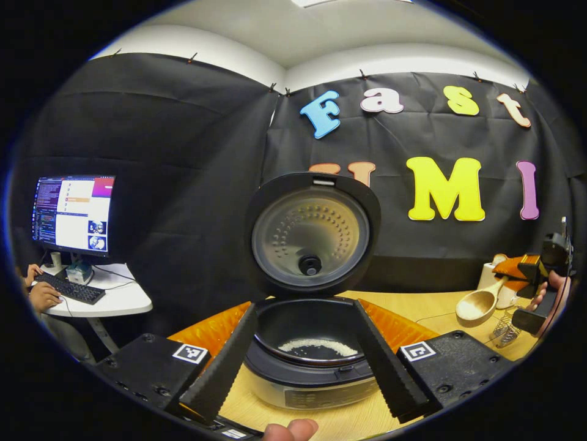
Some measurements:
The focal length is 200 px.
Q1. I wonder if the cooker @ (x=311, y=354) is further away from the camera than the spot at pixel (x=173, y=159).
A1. No.

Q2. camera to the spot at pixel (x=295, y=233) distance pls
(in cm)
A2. Approximately 30.1 centimeters.

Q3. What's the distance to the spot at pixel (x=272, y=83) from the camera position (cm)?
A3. Approximately 99.7 centimeters.

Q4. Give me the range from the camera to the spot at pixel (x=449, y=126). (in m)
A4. Approximately 0.527 meters.

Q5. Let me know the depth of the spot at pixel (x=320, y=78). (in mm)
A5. Approximately 940 millimeters.

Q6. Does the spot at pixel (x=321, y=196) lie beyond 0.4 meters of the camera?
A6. No.

